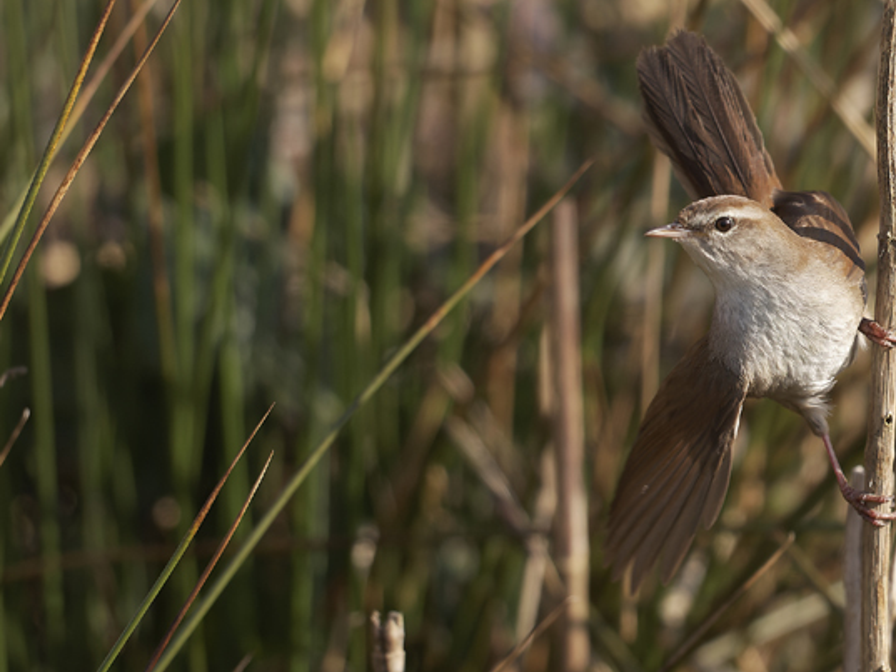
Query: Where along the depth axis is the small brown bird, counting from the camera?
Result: Roughly 365 millimeters from the viewpoint.
